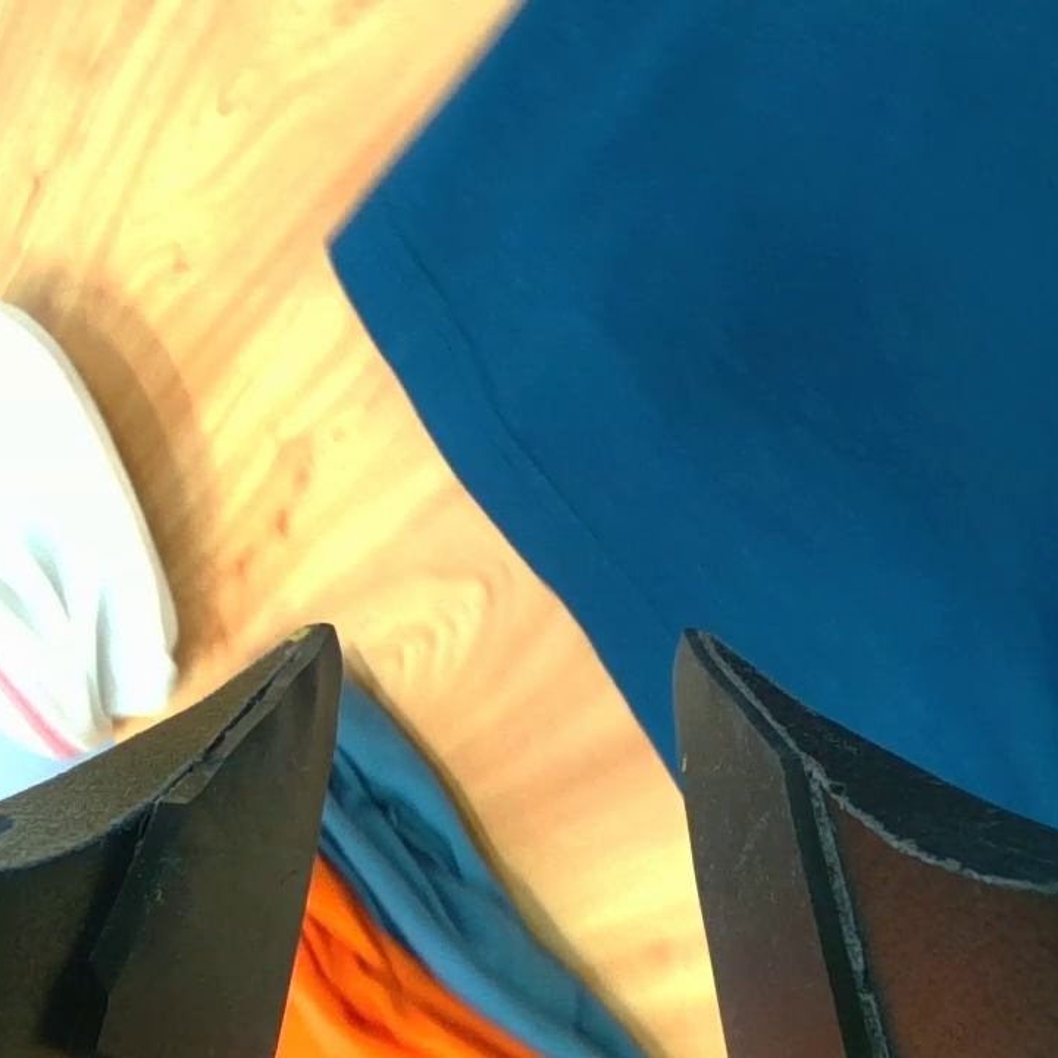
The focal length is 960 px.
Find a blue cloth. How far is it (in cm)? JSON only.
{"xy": [397, 842], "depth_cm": 32.0}
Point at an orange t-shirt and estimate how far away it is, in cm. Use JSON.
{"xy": [371, 1008], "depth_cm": 30.1}
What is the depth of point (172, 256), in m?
0.343
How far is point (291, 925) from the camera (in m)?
0.119
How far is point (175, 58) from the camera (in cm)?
31.8
